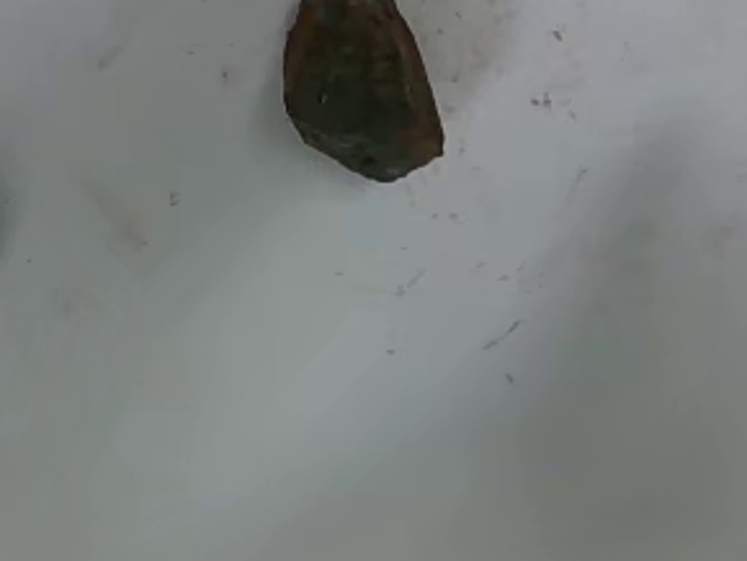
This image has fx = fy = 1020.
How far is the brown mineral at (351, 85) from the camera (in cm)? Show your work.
Real span ≈ 1.9 cm
Opposite edges: (286, 106), (421, 64)
Apparent span = sqrt((421 - 286)^2 + (106 - 64)^2) = 141 px
Depth = focal length * real span / apparent span = 1020 * 1.9 / 141 = 13.7 cm
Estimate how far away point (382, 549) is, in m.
0.184
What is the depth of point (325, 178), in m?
0.153
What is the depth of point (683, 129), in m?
0.154
